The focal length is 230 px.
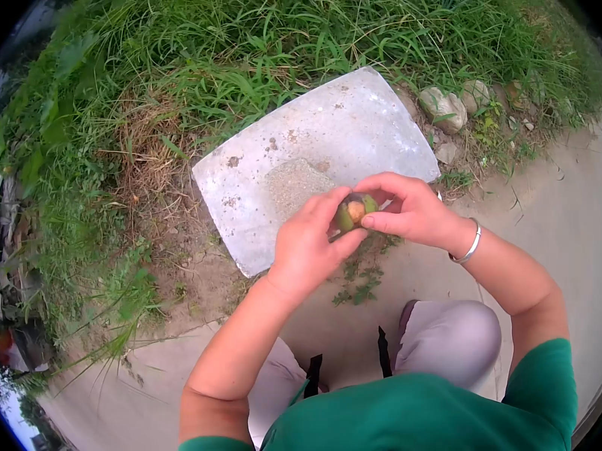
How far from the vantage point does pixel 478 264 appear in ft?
0.669

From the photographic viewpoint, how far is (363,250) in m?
0.569

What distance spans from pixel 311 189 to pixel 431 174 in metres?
0.218

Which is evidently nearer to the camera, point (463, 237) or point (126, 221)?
point (463, 237)

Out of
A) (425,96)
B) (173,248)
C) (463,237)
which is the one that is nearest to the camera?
(463,237)

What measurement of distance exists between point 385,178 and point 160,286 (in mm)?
773

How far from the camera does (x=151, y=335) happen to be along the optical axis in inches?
28.13

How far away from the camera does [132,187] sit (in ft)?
2.180

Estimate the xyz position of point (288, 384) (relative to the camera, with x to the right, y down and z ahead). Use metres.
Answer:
(-0.024, 0.300, 0.361)

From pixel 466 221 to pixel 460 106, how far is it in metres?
0.479

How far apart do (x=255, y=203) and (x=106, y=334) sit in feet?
3.952

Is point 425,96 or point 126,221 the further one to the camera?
point 126,221

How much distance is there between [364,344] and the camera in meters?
0.580

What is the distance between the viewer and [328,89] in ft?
1.238

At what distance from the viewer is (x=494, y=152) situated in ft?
1.707

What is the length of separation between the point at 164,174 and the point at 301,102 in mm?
506

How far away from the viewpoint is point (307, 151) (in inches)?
15.34

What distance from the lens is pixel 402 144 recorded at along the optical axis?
0.362 metres

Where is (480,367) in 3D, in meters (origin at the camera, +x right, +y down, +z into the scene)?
(0.252, 0.199, 0.201)

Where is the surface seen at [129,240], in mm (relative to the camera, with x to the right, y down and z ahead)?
(-594, 49, 636)

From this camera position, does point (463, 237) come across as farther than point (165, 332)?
No

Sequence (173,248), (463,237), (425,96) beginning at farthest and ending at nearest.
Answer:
1. (173,248)
2. (425,96)
3. (463,237)

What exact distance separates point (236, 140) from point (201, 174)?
3.90 inches
